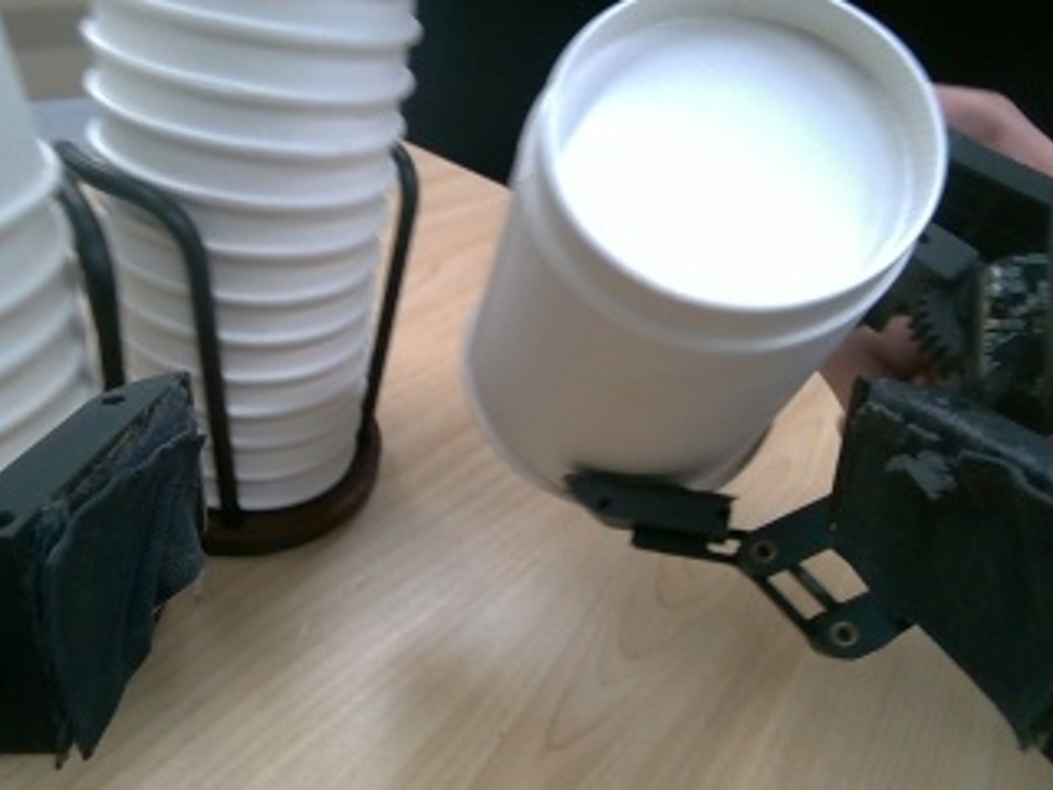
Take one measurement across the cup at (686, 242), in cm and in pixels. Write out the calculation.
Actual span ≈ 6.7 cm
Endpoints: (512, 197), (879, 292)
Span in pixels = √((879 - 512)² + (292 - 197)²) = 379 px
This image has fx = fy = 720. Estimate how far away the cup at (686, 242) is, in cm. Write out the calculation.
Distance = focal length · actual span / span in pixels = 720 · 6.7 / 379 = 12.7 cm
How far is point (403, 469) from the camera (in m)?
0.299
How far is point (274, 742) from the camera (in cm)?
20.2
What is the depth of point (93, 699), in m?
0.071
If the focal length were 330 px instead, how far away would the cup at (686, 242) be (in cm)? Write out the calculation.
Distance = focal length · actual span / span in pixels = 330 · 6.7 / 379 = 5.8 cm
